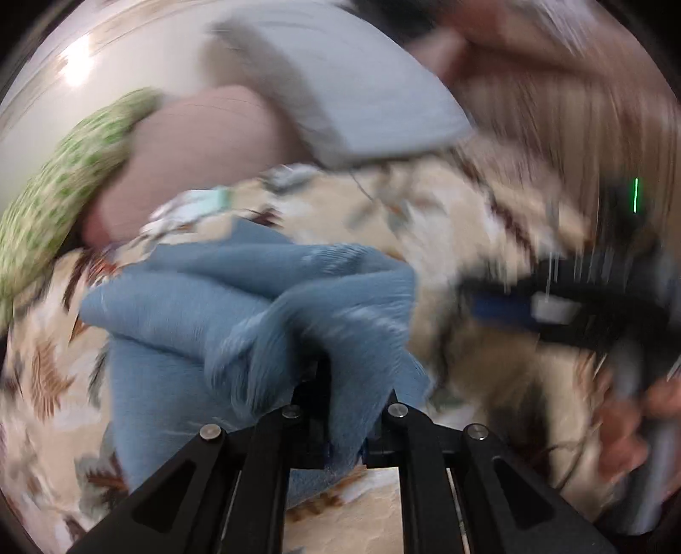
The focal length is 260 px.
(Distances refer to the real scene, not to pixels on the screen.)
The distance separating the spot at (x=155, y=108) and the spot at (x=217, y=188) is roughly 36.5 cm.
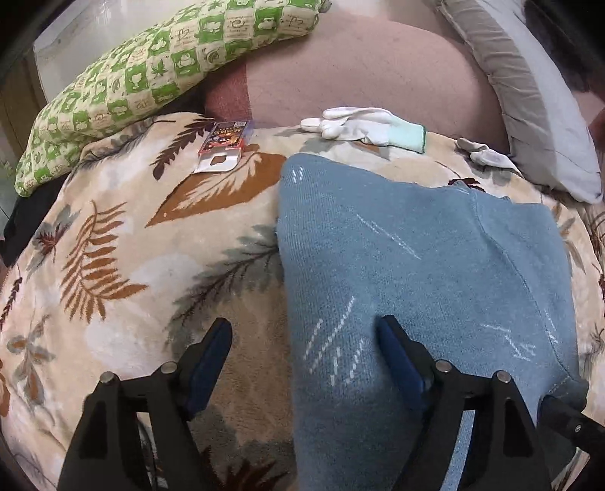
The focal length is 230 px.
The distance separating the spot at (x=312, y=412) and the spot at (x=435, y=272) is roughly 10.1 cm.
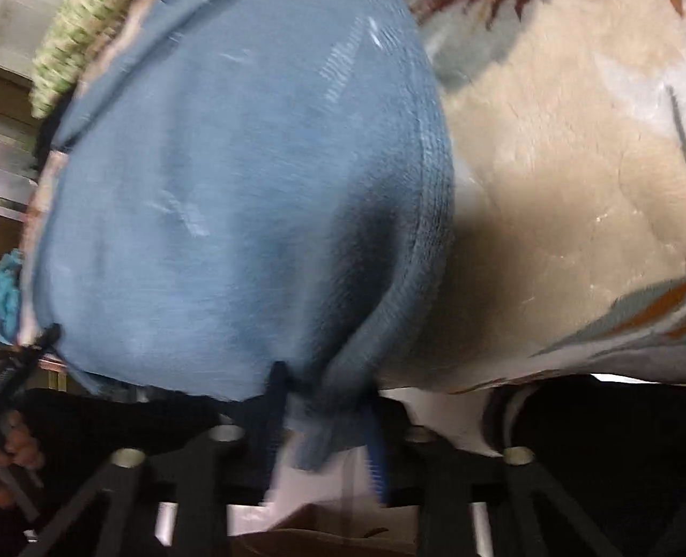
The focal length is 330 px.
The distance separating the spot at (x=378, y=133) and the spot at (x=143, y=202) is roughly 14.6 cm.
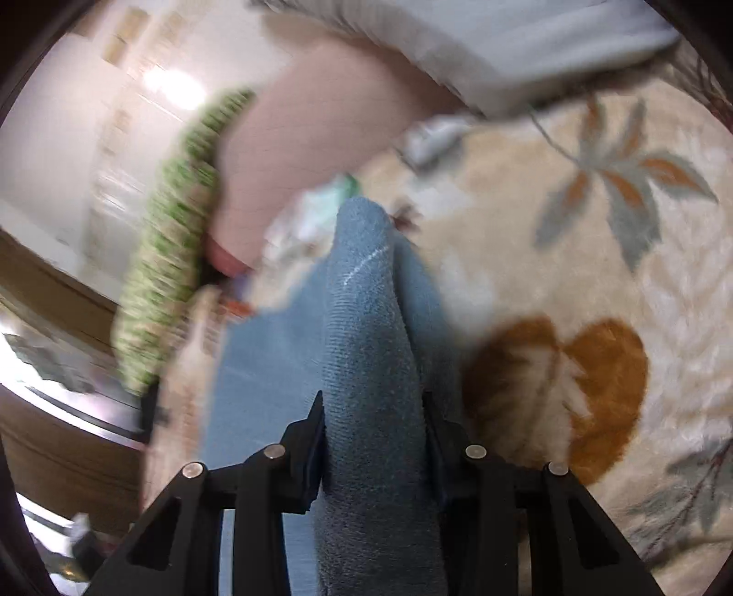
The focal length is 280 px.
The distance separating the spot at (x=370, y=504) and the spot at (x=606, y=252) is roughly 17.1 cm.
